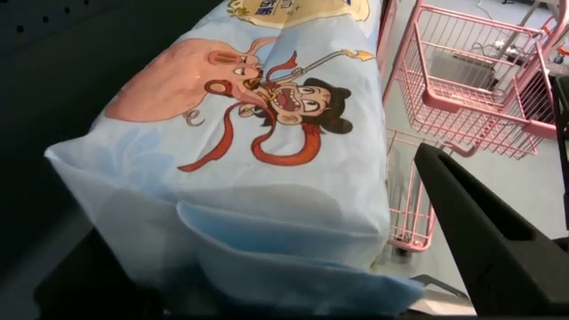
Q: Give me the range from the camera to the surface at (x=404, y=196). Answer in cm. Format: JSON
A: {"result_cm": 139.2}
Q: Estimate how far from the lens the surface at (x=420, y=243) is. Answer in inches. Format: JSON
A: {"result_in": 46.4}
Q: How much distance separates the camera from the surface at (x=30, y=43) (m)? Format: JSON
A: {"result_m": 0.256}
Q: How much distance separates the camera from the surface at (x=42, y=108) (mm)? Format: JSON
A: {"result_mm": 215}
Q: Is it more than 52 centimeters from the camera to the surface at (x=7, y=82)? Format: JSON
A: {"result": false}
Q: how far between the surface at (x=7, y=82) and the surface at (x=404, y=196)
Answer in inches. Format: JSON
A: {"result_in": 56.1}
